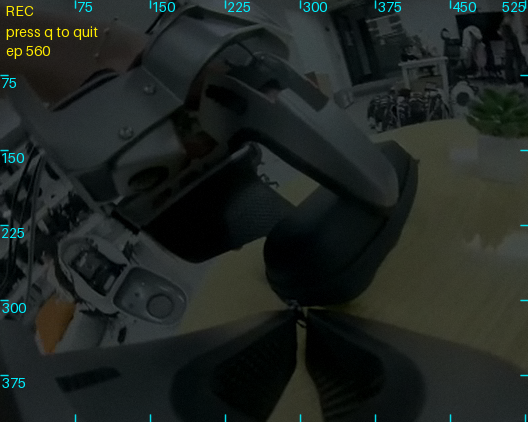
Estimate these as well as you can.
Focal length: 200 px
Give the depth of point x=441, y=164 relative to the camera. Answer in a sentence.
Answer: Point x=441, y=164 sits 0.6 ft from the camera.
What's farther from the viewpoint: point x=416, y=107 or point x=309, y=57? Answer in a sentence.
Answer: Between point x=309, y=57 and point x=416, y=107, the one that lies farther from the camera is point x=309, y=57.
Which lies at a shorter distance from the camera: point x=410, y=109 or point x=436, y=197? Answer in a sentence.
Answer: Measured from the camera, the closer of point x=410, y=109 and point x=436, y=197 is point x=436, y=197.
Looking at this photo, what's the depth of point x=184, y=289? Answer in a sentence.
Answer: The range from the camera to point x=184, y=289 is 4.5 ft.
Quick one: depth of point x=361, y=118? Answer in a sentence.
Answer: Point x=361, y=118 is at a depth of 9.3 ft.
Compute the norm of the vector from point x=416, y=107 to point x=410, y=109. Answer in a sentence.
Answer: The distance separating point x=416, y=107 and point x=410, y=109 is roughly 0.2 ft.
